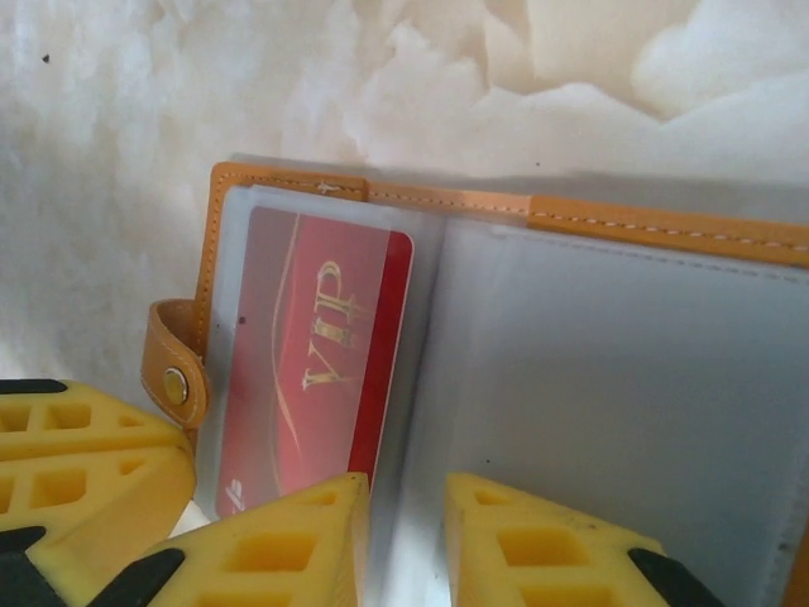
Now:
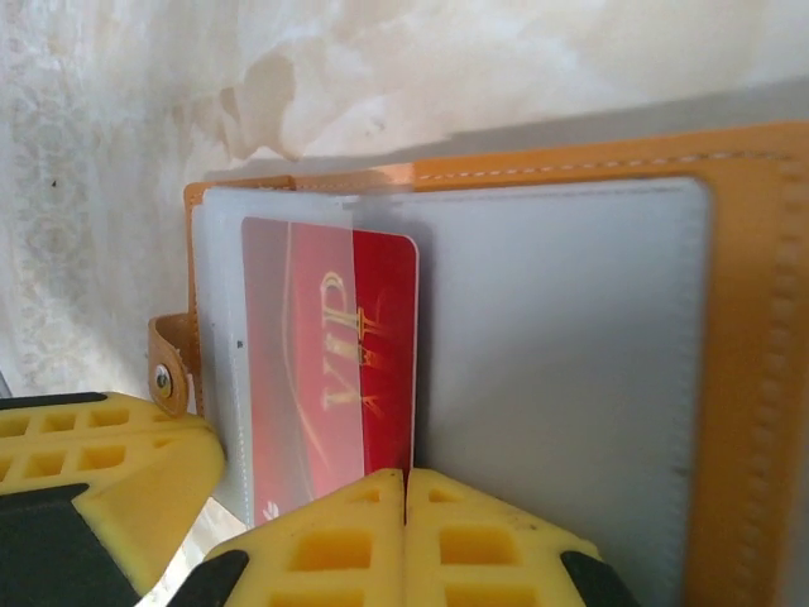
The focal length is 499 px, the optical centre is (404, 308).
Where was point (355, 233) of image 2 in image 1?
moved
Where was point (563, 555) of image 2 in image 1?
on the gripper
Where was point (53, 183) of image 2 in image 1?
[43, 58]
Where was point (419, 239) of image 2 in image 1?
moved
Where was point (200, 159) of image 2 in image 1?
[408, 78]
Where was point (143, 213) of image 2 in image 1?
[245, 131]
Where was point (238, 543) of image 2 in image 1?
on the gripper
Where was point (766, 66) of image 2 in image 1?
out of view
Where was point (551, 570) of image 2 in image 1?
on the gripper
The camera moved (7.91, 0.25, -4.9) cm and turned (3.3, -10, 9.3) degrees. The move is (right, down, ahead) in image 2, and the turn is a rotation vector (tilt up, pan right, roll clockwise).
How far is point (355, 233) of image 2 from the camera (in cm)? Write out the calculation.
Match in image 1: it moved, so can't triangulate
Depth: about 9.2 cm
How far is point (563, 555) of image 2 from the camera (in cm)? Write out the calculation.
Match in image 1: it moves with the camera, so can't triangulate
Depth: about 6.2 cm
